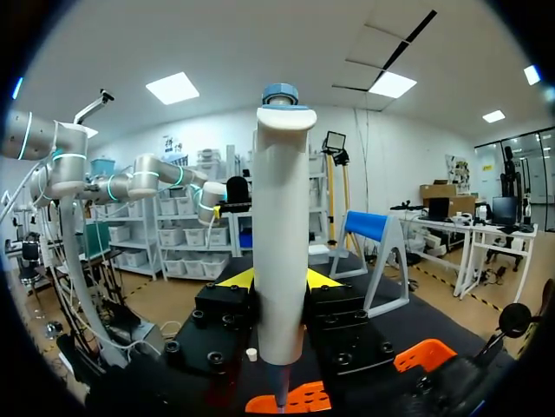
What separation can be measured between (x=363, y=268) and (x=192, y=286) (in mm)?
2252

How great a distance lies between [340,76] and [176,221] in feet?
10.61

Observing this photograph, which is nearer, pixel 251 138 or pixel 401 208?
pixel 401 208

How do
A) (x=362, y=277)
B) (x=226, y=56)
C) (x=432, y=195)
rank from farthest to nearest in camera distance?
(x=432, y=195), (x=226, y=56), (x=362, y=277)

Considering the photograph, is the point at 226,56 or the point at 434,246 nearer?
the point at 226,56

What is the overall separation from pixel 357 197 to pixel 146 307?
327.9 centimetres

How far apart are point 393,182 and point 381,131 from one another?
93.0cm

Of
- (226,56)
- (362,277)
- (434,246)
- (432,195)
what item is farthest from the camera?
(432,195)

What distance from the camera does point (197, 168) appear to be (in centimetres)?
220.3

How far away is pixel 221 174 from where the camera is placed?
96.45 inches

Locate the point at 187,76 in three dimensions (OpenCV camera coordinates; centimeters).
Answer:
(-115.9, -157.7, 163.7)

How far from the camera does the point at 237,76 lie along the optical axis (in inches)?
73.03

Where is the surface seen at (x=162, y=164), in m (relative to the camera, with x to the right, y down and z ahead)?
(-0.536, -0.176, 0.688)

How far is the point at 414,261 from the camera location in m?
1.50

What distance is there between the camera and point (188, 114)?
2.58m

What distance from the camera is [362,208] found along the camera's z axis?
2731mm

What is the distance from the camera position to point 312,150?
272.2 centimetres

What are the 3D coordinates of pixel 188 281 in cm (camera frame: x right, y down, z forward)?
(-133.2, 112.2, 221.6)

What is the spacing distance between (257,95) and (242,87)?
1.022ft

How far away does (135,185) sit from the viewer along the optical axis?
56.7 centimetres

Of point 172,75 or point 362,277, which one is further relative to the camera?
point 172,75

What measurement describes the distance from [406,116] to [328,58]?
235.4 cm

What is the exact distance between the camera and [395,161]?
277.2 centimetres
